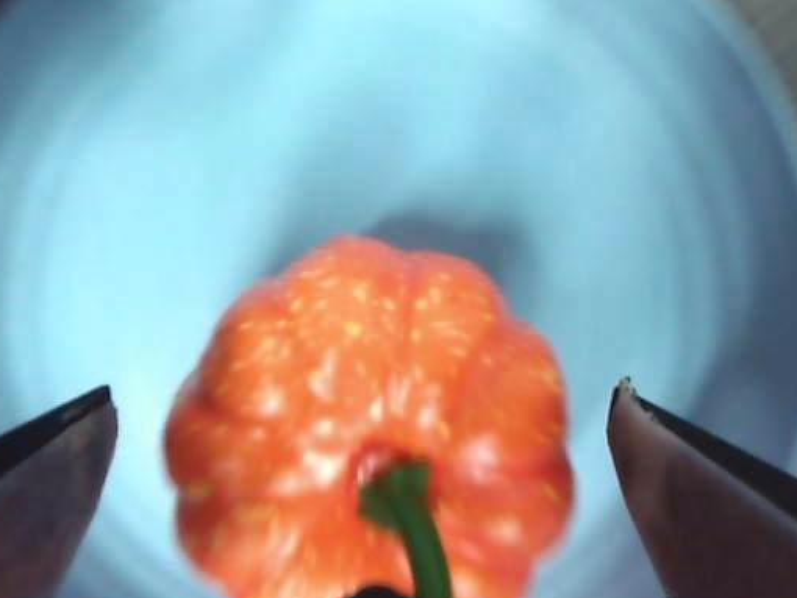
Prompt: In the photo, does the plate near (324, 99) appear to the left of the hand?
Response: Yep

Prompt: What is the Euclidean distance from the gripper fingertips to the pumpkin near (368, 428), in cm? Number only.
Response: 1.5

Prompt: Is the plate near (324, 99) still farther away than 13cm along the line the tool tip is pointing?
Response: Nope

